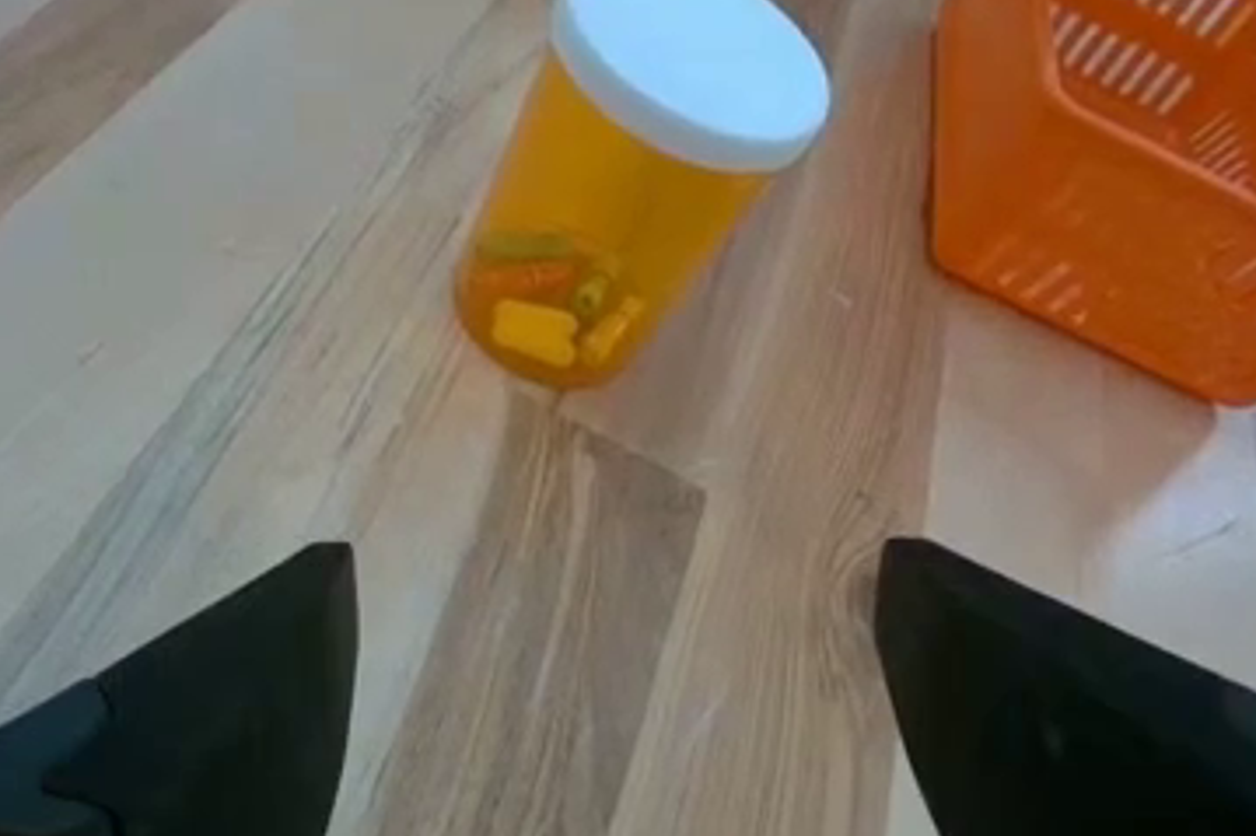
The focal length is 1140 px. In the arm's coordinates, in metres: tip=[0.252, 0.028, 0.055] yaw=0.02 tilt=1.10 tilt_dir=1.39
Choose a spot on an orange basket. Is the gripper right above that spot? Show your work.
Orange basket: pixel (1184, 187)
Going straight down, the gripper lands at: (428, 829)
Gap right in the picture ~ 0.137 m
Gap up in the picture ~ 0.128 m
Picture right, in the arm's axes = (cos(yaw), sin(yaw)) = (cos(0.02), sin(0.02)) = (1.000, 0.020)
Picture up, in the arm's axes = (-sin(yaw), cos(yaw)) = (-0.020, 1.000)
Move = gap right * picture right + gap up * picture up = 0.137 * (1.000, 0.020) + 0.128 * (-0.020, 1.000) = (0.134, 0.131) m
Goal = tip + move = (0.252, 0.028) + (0.134, 0.131) = (0.386, 0.159) m
Distance to move = sqrt(0.134**2 + 0.131**2) = 0.187 m
Lined up (within 0.02 m)? 0.187 >= 0.02, so no
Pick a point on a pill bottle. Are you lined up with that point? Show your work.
Pill bottle: pixel (676, 106)
Going straight down, the gripper lands at: (428, 829)
Gap right in the picture ~ 0.010 m
Gap up in the picture ~ 0.080 m
Picture right, in the arm's axes = (cos(yaw), sin(yaw)) = (cos(0.02), sin(0.02)) = (1.000, 0.020)
Picture up, in the arm's axes = (-sin(yaw), cos(yaw)) = (-0.020, 1.000)
Move = gap right * picture right + gap up * picture up = 0.010 * (1.000, 0.020) + 0.080 * (-0.020, 1.000) = (0.008, 0.080) m
Goal = tip + move = (0.252, 0.028) + (0.008, 0.080) = (0.260, 0.108) m
Distance to move = sqrt(0.008**2 + 0.080**2) = 0.080 m
Lined up (within 0.02 m)? 0.080 >= 0.02, so no
